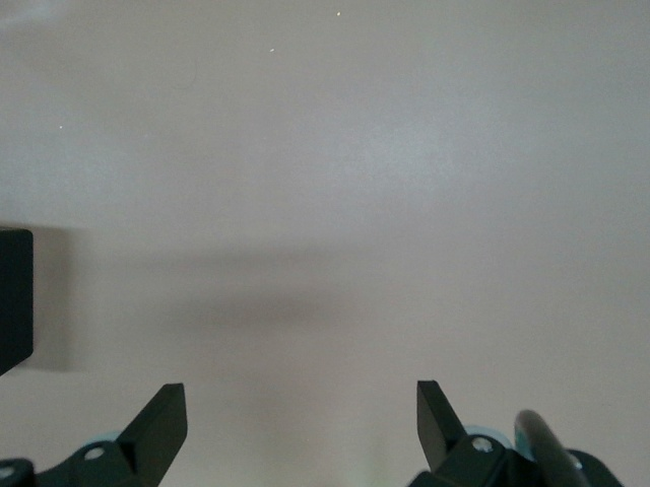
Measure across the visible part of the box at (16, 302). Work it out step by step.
Actual size ≈ 22.0 cm
Edge pixels: (16, 228), (16, 365)
Size in the image = 365 − 228 = 137 px
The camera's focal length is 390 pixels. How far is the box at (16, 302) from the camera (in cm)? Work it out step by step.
Distance = focal length × actual size ÷ size in the image = 390 × 22.0 ÷ 137 = 62.6 cm
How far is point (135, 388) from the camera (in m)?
0.676
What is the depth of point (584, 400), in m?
0.646
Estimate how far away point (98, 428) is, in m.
0.688
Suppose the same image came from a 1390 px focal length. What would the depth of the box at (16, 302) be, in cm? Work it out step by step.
Distance = focal length × actual size ÷ size in the image = 1390 × 22.0 ÷ 137 = 223.2 cm
